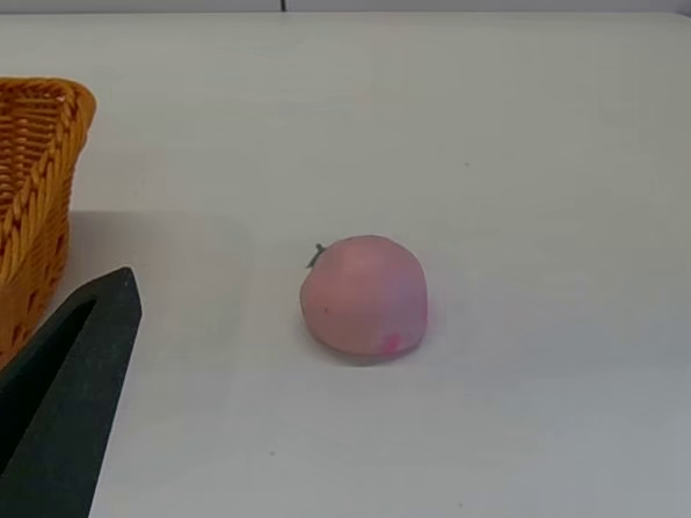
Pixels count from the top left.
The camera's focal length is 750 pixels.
- Let me know the depth of the peach at (x=364, y=297).
- about 329 millimetres
- Give me the depth of the surface at (x=515, y=301).
- about 374 millimetres
- Pick the farther one: the surface at (x=12, y=300) or the surface at (x=540, y=191).
- the surface at (x=540, y=191)
- how far away is the surface at (x=165, y=309) from the camera in this shot
- about 376 millimetres
- Tell me the distance between the camera and the surface at (x=276, y=329).
- about 363 millimetres
- I'd like to know the distance between the peach at (x=364, y=297) and the surface at (x=515, y=301).
- about 89 millimetres
- distance camera the surface at (x=172, y=328)
- about 365 millimetres
